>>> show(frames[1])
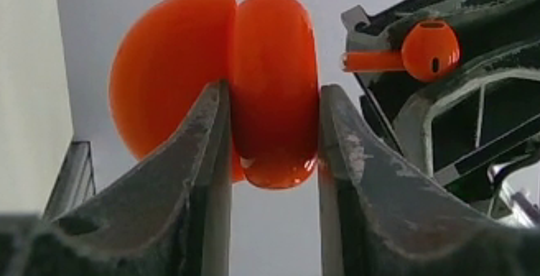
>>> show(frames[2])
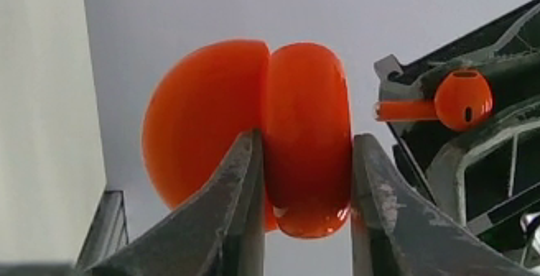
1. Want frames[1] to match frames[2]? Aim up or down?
Up.
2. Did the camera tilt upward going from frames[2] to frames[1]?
No.
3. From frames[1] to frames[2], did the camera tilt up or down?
Up.
